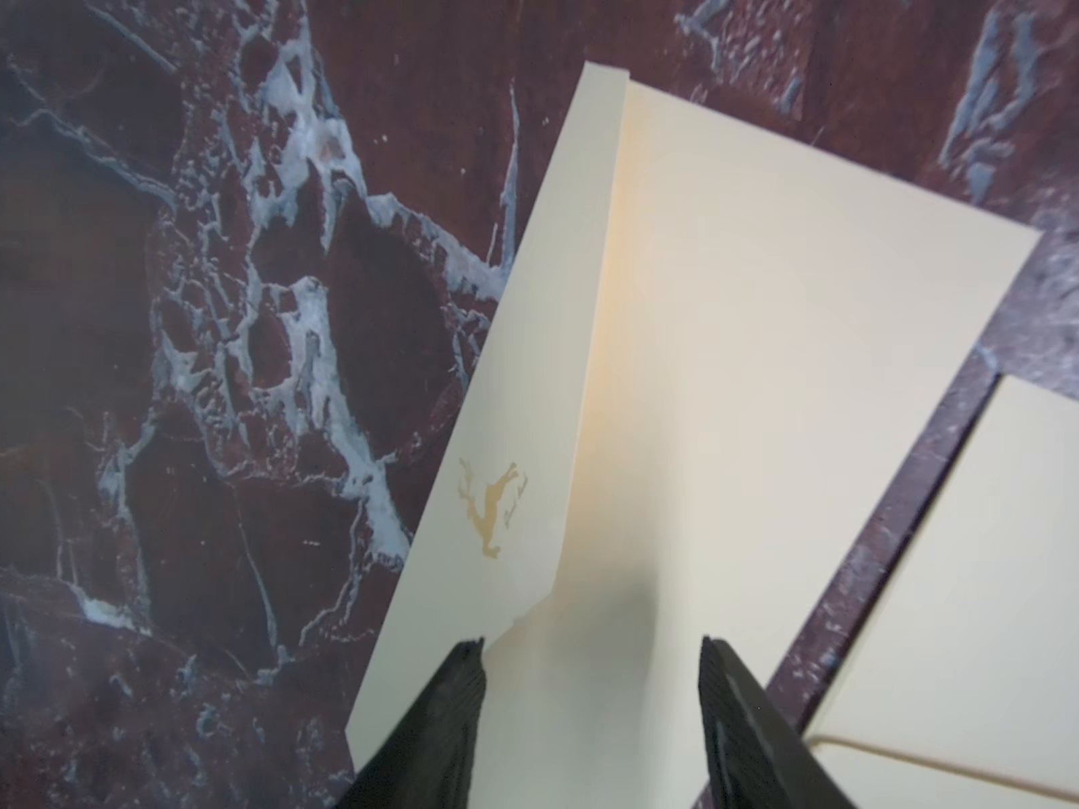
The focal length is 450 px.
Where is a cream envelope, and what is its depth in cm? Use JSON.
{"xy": [749, 301], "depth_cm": 11.3}
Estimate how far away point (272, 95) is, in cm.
14.9
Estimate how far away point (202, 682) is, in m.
0.189
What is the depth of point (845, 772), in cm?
11.8
